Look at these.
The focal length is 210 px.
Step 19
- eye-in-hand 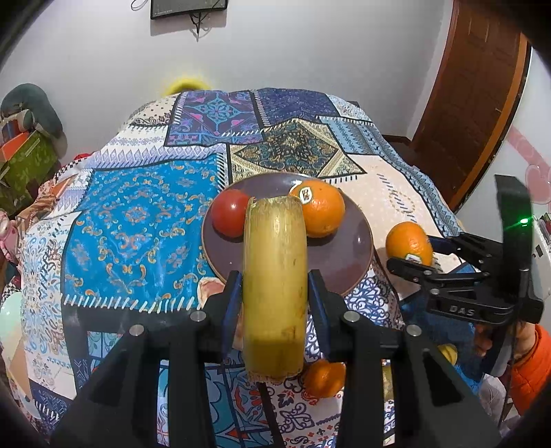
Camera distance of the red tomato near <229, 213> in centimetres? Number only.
21.1

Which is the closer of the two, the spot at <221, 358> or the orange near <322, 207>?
spot at <221, 358>

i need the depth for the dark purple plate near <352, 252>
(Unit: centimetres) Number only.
22.8

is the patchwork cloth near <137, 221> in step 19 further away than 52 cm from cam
No

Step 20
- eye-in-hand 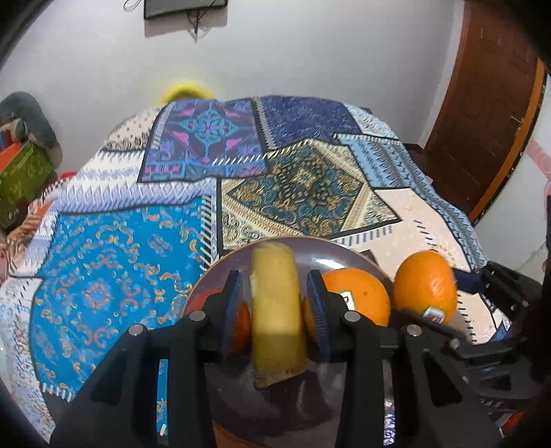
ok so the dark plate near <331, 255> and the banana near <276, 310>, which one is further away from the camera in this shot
dark plate

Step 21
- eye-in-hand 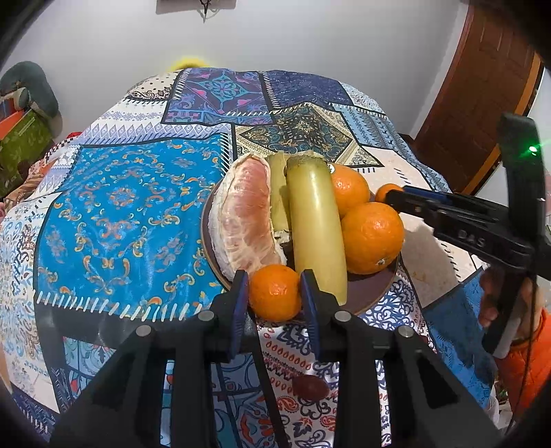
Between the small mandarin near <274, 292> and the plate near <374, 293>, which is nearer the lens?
small mandarin

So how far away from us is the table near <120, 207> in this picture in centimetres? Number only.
17.3

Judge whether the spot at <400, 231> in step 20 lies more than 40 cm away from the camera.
No

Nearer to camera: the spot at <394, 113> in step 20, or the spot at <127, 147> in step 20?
spot at <127, 147> in step 20

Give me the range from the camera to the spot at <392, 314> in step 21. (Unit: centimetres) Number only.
16.2

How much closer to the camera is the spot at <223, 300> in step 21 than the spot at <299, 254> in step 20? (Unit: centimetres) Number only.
10.8

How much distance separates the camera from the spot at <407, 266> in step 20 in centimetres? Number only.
12.3

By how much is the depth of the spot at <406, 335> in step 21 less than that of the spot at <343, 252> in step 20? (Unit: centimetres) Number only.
13.9

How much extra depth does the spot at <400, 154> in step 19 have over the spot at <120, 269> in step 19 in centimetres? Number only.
151.3

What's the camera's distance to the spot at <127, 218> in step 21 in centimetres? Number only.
17.0

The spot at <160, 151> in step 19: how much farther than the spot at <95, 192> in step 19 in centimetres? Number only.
8.1

